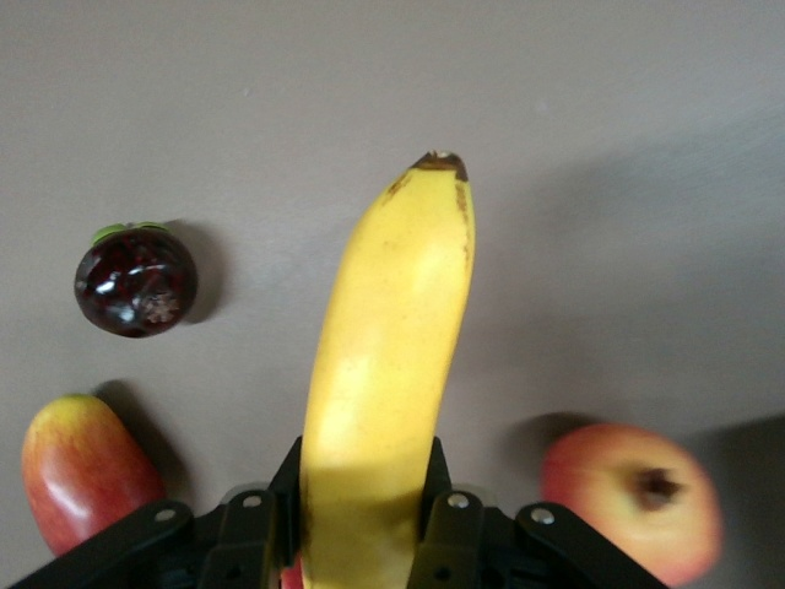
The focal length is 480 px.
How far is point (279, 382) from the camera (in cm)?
29.1
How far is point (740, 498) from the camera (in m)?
0.259
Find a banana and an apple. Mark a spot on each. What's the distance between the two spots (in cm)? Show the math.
Banana: pixel (394, 315), depth ≈ 12.5 cm
Apple: pixel (88, 475), depth ≈ 26.6 cm
Difference across the image ≈ 19.8 cm
Depth difference = 26.6 - 12.5 = 14.1 cm
Total distance = √(difference across the image² + depth difference²) = √(19.8² + 14.1²) = 24.3 cm
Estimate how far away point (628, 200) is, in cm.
24.5
